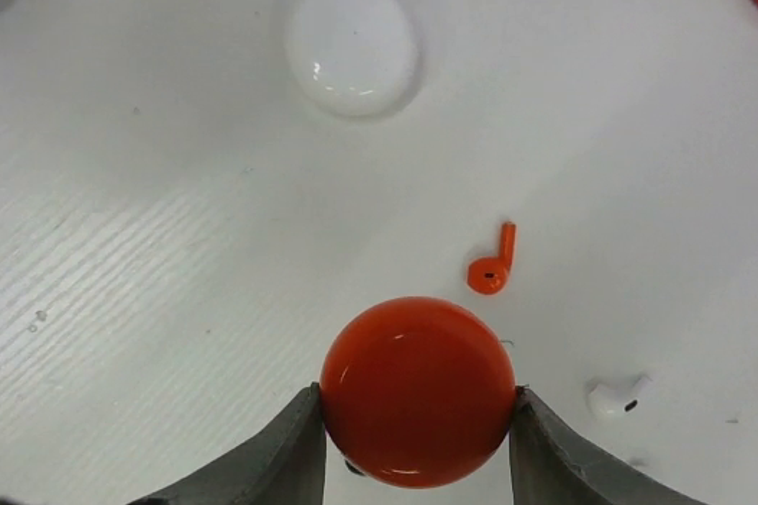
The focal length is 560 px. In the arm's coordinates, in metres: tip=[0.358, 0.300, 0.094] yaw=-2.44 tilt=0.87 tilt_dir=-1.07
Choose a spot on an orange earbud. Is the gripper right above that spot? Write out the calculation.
Orange earbud: at (488, 275)
Going straight down, the gripper lands at: (421, 399)
Gap right in the picture ≈ 0.044 m
Gap up in the picture ≈ 0.038 m
Picture right, in the arm's axes = (cos(yaw), sin(yaw)) = (cos(-2.44), sin(-2.44)) = (-0.764, -0.645)
Picture up, in the arm's axes = (-sin(yaw), cos(yaw)) = (0.645, -0.764)
Move = gap right × picture right + gap up × picture up = 0.044 × (-0.764, -0.645) + 0.038 × (0.645, -0.764) = (-0.009, -0.057) m
Target = tip + move = (0.358, 0.300) + (-0.009, -0.057) = (0.349, 0.243) m
Distance to move = √((-0.009)² + (-0.057)²) = 0.058 m
Lined up (within 0.02 m)? 0.058 ≥ 0.02, so no
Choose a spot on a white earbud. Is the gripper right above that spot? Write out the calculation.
White earbud: at (609, 402)
Going straight down, the gripper lands at: (421, 399)
Gap right in the picture ≈ 0.101 m
Gap up in the picture ≈ -0.016 m
Picture right, in the arm's axes = (cos(yaw), sin(yaw)) = (cos(-2.44), sin(-2.44)) = (-0.764, -0.645)
Picture up, in the arm's axes = (-sin(yaw), cos(yaw)) = (0.645, -0.764)
Move = gap right × picture right + gap up × picture up = 0.101 × (-0.764, -0.645) + (-0.016) × (0.645, -0.764) = (-0.087, -0.053) m
Target = tip + move = (0.358, 0.300) + (-0.087, -0.053) = (0.271, 0.247) m
Distance to move = √((-0.087)² + (-0.053)²) = 0.102 m
Lined up (within 0.02 m)? 0.102 ≥ 0.02, so no
